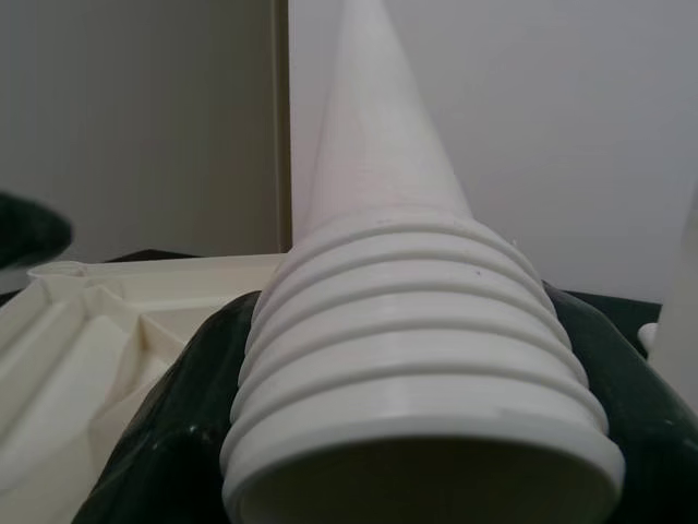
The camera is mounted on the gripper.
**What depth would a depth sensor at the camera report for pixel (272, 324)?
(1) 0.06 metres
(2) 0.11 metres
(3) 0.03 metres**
(1)

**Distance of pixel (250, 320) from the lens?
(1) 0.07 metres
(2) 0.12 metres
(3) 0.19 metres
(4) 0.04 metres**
(1)

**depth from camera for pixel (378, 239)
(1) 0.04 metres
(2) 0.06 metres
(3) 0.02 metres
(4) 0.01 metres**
(2)

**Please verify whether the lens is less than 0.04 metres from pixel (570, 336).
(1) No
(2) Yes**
(1)

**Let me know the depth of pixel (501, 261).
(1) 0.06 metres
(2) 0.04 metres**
(1)

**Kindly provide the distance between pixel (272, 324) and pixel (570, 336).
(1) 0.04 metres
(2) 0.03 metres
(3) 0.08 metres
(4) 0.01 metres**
(1)

